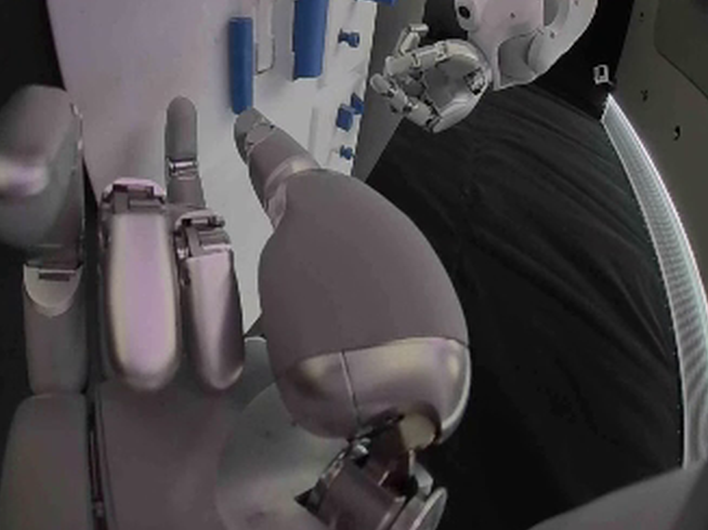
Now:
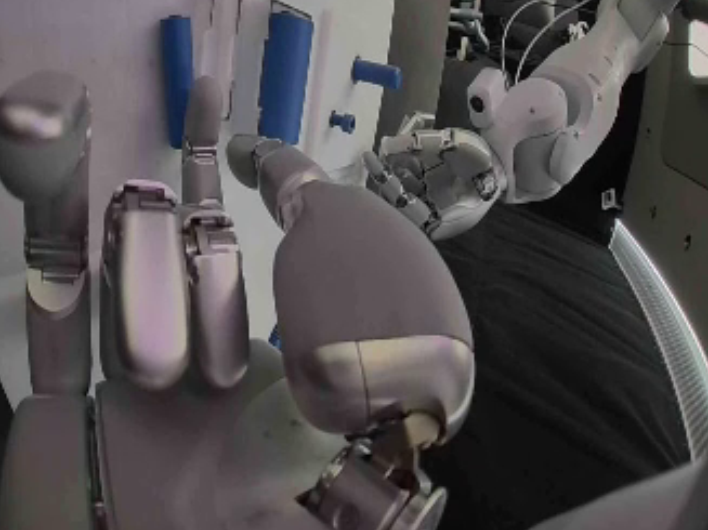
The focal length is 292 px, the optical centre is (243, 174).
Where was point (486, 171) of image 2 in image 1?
[474, 71]
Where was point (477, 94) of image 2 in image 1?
[463, 3]
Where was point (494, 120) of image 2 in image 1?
[480, 24]
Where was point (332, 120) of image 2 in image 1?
[340, 37]
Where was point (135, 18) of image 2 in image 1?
[203, 15]
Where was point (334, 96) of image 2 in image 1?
[341, 15]
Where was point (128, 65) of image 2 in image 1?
[203, 52]
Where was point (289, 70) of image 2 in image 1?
[316, 24]
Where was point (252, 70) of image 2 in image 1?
[285, 24]
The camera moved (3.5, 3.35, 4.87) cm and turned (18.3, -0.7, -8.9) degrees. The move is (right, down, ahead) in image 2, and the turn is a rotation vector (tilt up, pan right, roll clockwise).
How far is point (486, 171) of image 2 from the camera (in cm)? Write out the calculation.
In image 1: (474, 71)
Lens distortion: too large to triangulate
Depth ≈ 22.9 cm
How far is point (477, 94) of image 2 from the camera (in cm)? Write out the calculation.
In image 1: (463, 3)
Lens distortion: too large to triangulate
Depth ≈ 23.6 cm
